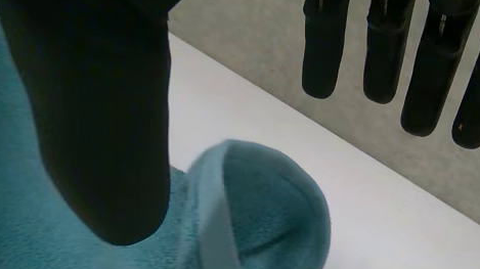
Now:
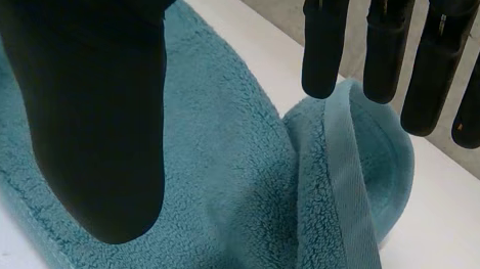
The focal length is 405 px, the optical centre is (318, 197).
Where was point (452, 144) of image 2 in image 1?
[398, 159]
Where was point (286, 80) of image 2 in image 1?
[218, 115]
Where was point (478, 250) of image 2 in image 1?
out of view
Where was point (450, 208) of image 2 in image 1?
[397, 230]
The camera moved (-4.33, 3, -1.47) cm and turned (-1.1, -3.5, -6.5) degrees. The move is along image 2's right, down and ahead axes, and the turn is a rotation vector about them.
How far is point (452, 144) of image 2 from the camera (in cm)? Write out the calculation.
Match in image 1: (398, 159)
Lens distortion: small
With the camera's turn undone = (398, 159) rotated by (1.1, 3.5, 6.5) degrees = (428, 161)
Disparity in x = 428 - 452 = -24 px
Pixels from centre = 428 - 318 = 110 px
Depth = (focal length · move right - pixels from centre · move ahead) / disparity = (405 · (-4.33) - 110 · (-1.47)) / (-24) = (-1753.65 - (-161.7)) / (-24) = -1591.95 / (-24) = 66.3 cm
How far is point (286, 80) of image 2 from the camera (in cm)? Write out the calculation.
Match in image 1: (218, 115)
Lens distortion: small
With the camera's turn undone = (218, 115) rotated by (1.1, 3.5, 6.5) degrees = (254, 99)
Disparity in x = 254 - 286 = -32 px
Pixels from centre = 254 - 318 = -64 px
Depth = (focal length · move right - pixels from centre · move ahead) / disparity = (405 · (-4.33) - (-64) · (-1.47)) / (-32) = (-1753.65 - 94.08) / (-32) = -1847.73 / (-32) = 57.7 cm
